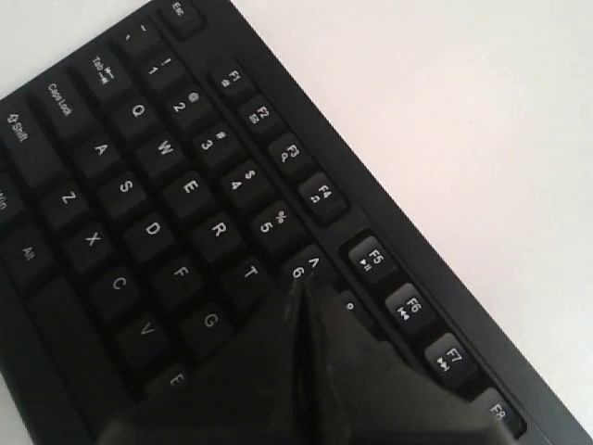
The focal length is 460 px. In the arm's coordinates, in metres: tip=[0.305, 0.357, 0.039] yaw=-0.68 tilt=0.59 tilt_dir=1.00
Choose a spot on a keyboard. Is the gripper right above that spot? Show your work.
Keyboard: pixel (176, 178)
Spot straight below the gripper: (305, 328)
Offset right in the picture ≈ -0.048 m
Offset up in the picture ≈ 0.053 m
Picture right, in the arm's axes = (cos(yaw), sin(yaw)) = (cos(-0.68), sin(-0.68)) = (0.778, -0.629)
Picture up, in the arm's axes = (-sin(yaw), cos(yaw)) = (0.629, 0.778)
Move = offset right × picture right + offset up × picture up = -0.048 × (0.778, -0.629) + 0.053 × (0.629, 0.778) = (-0.004, 0.071) m
New position = tip + move = (0.305, 0.357) + (-0.004, 0.071) = (0.301, 0.428) m
Length of the move = √((-0.004)² + 0.071²) = 0.071 m
Lined up (within 0.02 m)? 0.071 ≥ 0.02, so no
